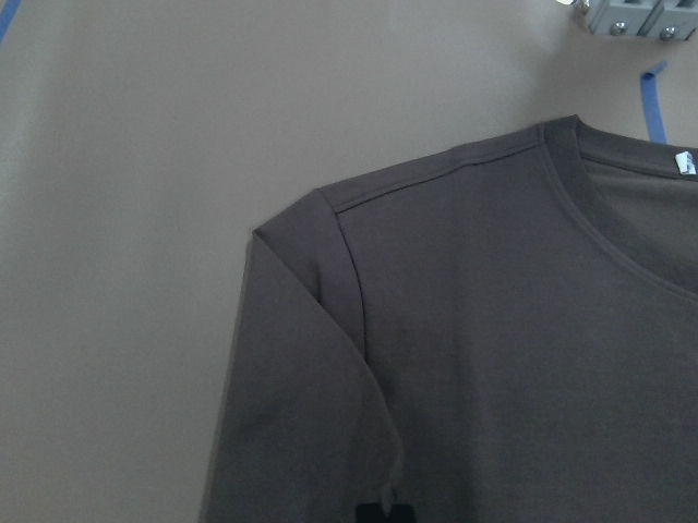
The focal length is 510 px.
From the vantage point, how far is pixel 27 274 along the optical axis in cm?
24.6

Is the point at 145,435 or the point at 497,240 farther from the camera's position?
the point at 497,240

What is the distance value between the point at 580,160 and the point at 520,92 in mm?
57

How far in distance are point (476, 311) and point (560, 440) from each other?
0.219ft

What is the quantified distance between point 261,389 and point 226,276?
5.9 centimetres

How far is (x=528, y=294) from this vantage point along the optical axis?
24.9 centimetres

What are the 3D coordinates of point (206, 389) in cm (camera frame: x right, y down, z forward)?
(-6.4, 5.6, 22.6)

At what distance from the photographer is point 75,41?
0.31 m

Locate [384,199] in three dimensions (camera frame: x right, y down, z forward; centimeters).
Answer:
(1.9, -3.4, 27.0)

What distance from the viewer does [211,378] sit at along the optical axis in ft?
0.75

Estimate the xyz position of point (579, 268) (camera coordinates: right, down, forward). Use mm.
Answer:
(116, 2, 256)

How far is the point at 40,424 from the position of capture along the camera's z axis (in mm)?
218

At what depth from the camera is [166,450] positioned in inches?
8.46

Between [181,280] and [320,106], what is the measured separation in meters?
0.13

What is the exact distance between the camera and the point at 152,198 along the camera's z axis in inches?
10.49

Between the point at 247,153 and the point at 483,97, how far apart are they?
5.66 inches

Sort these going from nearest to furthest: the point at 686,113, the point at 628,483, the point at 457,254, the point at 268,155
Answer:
1. the point at 628,483
2. the point at 457,254
3. the point at 268,155
4. the point at 686,113

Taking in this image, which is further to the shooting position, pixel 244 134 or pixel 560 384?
pixel 244 134

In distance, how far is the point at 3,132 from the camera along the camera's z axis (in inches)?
11.05

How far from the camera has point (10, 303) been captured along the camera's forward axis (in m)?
0.24

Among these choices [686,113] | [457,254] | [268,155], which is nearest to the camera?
[457,254]

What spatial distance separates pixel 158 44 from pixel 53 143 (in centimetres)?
8.9
